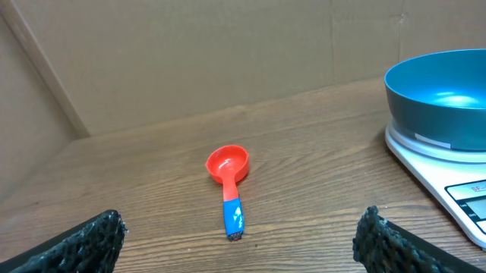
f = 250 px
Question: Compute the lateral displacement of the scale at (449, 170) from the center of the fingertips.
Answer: Estimate: 227 millimeters right.

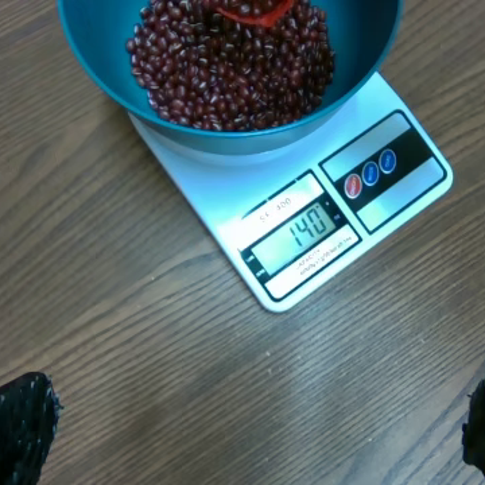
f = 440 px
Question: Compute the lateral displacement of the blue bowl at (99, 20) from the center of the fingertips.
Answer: Estimate: 92 millimeters left.

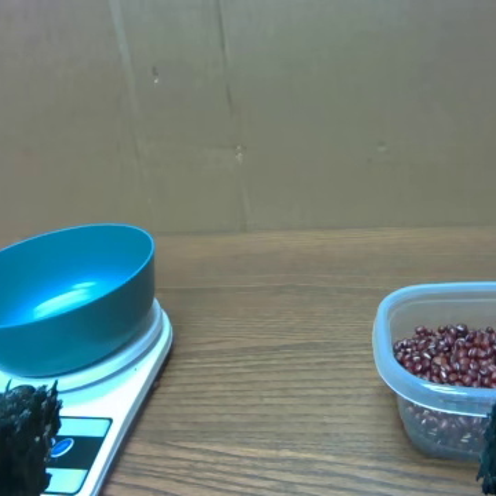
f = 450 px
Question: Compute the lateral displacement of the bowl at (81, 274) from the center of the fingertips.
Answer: Estimate: 196 millimeters left.

